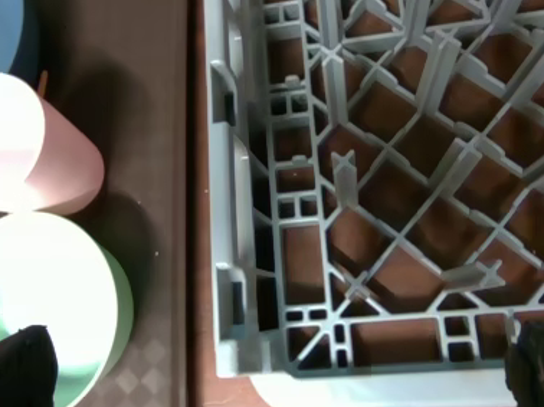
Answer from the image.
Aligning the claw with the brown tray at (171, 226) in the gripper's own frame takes 7 centimeters to the left and 8 centimeters down.
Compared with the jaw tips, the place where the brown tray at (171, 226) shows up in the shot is higher.
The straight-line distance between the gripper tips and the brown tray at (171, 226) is 22 centimeters.
